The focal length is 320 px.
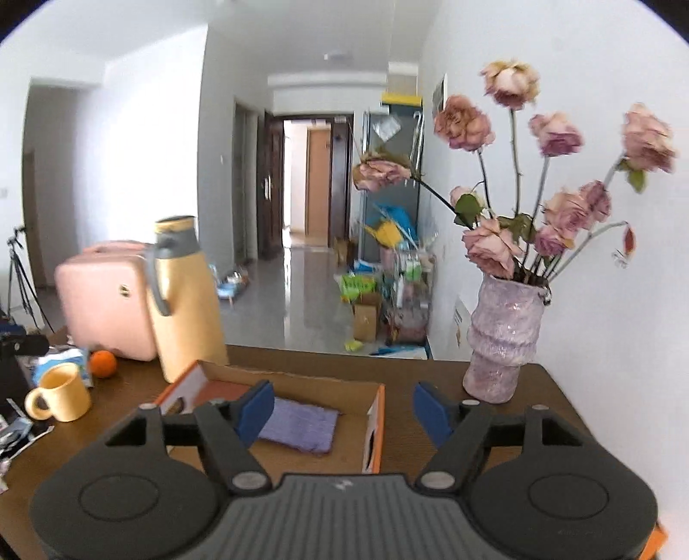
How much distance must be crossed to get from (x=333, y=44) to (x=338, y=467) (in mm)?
3790

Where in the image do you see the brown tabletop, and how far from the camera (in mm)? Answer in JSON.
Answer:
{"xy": [399, 416], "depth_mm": 525}

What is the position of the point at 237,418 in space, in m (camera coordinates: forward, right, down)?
(0.106, -0.038, 0.039)

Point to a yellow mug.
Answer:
(60, 392)

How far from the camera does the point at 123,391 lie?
1.704 feet

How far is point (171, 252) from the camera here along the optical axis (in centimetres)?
47.6

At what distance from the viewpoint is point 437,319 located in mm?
1942

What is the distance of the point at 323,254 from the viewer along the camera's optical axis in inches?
182.60

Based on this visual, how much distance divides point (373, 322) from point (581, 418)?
178.4 centimetres

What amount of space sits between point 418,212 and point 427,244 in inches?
30.85

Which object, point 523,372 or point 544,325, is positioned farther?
point 544,325

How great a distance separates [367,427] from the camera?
19.49 inches

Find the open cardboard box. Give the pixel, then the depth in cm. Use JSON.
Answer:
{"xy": [375, 414], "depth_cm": 45.0}

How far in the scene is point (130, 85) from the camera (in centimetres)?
205.7

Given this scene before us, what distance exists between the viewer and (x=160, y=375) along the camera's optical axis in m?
0.585

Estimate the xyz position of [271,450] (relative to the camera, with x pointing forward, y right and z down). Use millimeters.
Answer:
(436, -109, 208)

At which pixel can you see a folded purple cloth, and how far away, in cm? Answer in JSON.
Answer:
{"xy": [299, 427], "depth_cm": 45.9}

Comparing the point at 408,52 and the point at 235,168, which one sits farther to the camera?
the point at 235,168

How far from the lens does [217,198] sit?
2.926 metres

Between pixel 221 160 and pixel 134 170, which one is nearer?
pixel 134 170

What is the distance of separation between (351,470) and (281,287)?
10.252 feet
